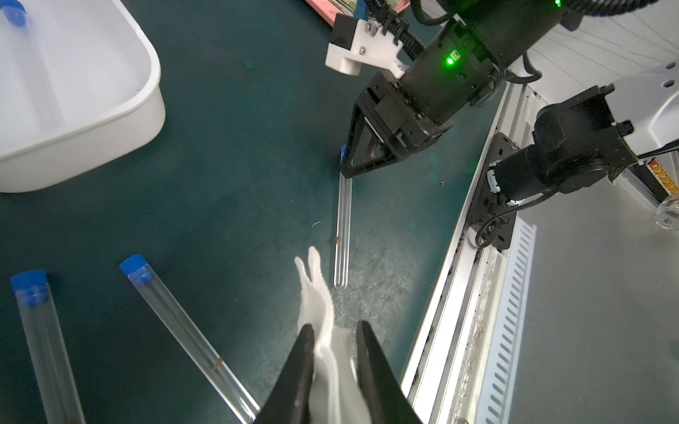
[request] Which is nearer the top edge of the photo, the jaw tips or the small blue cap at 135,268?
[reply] The small blue cap at 135,268 is nearer the top of the photo than the jaw tips.
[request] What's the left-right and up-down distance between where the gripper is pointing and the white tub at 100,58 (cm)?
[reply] Move 24.0 cm to the left and 10.3 cm up.
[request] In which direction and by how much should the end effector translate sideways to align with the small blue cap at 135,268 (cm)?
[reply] Something like 16.0 cm to the left.
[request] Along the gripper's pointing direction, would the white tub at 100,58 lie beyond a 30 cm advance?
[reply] No
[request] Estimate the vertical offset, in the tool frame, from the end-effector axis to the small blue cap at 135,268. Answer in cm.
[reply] The TCP, moving up or down in the end effector's frame to center on the small blue cap at 135,268, needs to go 4.1 cm down.
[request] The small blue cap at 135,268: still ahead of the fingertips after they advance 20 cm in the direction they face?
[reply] No
